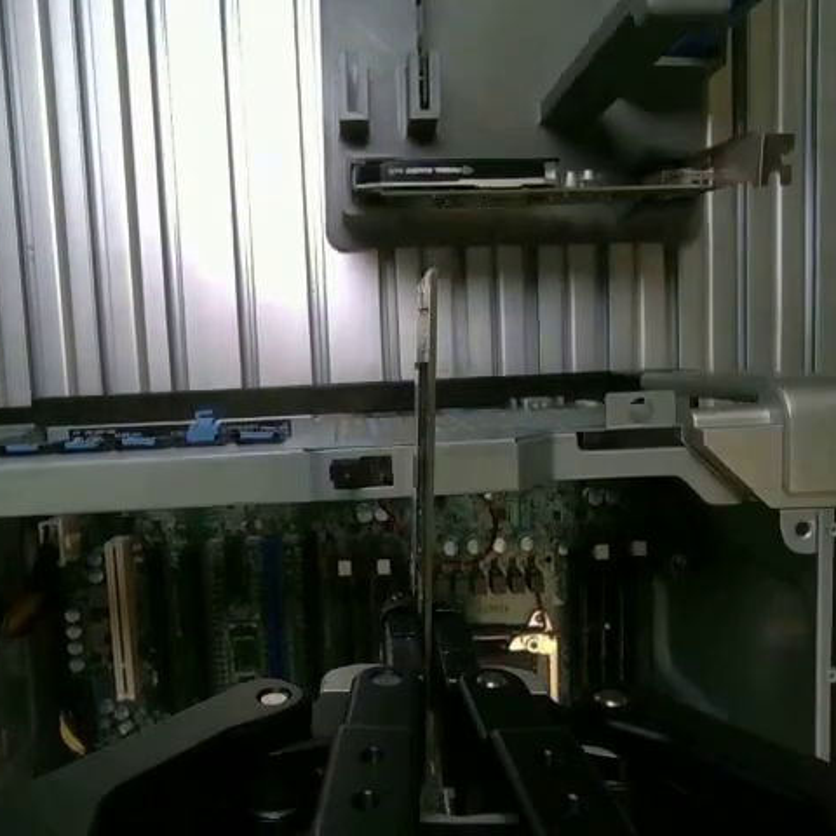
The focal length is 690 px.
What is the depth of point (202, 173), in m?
0.370
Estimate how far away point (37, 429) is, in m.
0.367
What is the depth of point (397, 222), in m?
0.362
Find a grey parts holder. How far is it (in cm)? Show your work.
Position in the image: (518, 121)
Endpoints: (325, 125), (703, 115)
Size in the image = √((703 − 325)² + (125 − 115)²) = 378 px
Real size ≈ 20.5 cm
Distance from the camera = focal length × real size ÷ size in the image = 690 × 20.5 ÷ 378 = 37.4 cm
